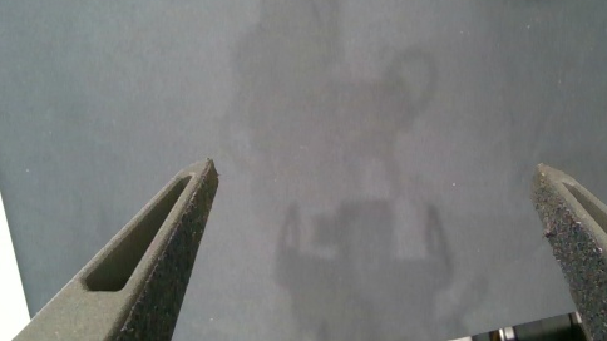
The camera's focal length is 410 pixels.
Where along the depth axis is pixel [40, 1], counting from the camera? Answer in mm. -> 349 millimetres
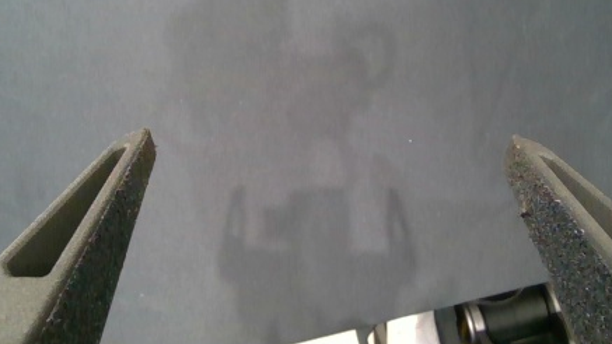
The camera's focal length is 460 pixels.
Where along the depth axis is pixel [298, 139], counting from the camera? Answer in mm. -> 319 millimetres
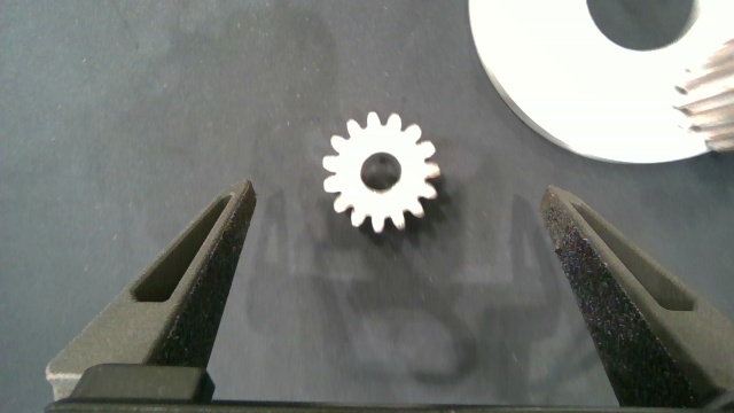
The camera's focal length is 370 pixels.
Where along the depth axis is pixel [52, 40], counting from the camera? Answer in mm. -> 160 millimetres
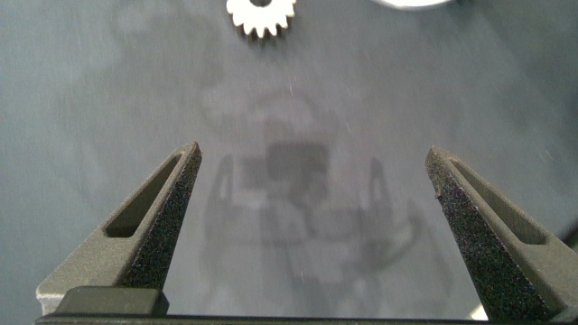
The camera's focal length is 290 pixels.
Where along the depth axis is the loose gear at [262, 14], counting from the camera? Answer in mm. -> 178 millimetres
